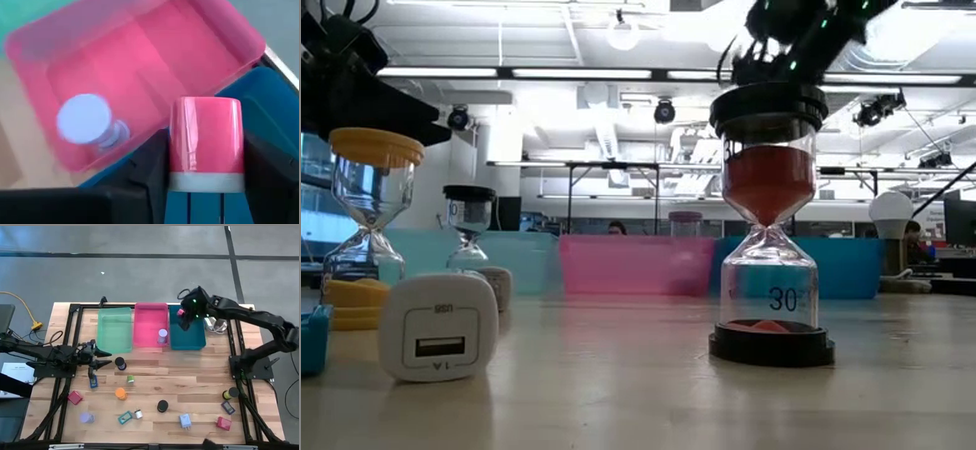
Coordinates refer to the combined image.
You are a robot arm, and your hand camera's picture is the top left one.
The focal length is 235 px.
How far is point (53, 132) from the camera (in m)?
0.250
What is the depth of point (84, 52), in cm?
33.6
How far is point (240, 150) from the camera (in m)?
0.089
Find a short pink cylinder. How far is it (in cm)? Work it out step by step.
Pixel: (206, 141)
Opposite edges: (206, 97), (206, 192)
Span in pixels = 192 − 97 = 95 px
True span ≈ 3.6 cm
Distance = focal length × true span ÷ span in pixels = 235 × 3.6 ÷ 95 = 8.9 cm
